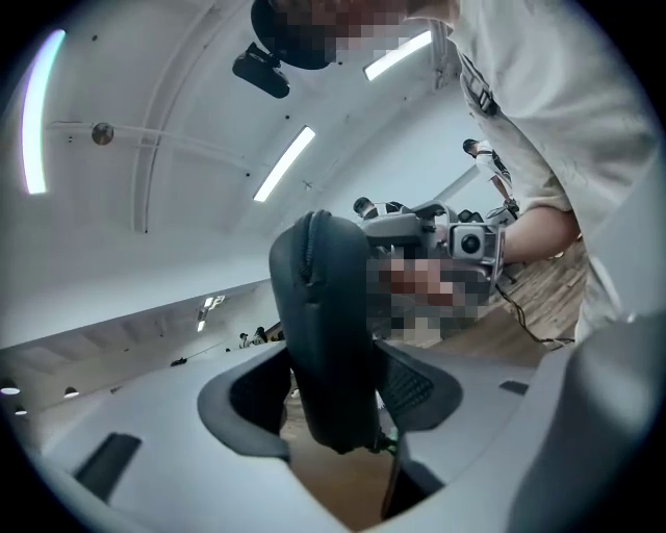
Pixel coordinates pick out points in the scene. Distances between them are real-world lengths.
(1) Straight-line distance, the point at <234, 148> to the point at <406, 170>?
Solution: Just about 269.9 centimetres.
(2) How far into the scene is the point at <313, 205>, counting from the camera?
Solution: About 330.0 centimetres.
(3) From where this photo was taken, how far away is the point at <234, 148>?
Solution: Somewhere near 165.5 centimetres.
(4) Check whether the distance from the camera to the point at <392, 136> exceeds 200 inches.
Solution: no
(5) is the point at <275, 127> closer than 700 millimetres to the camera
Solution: no
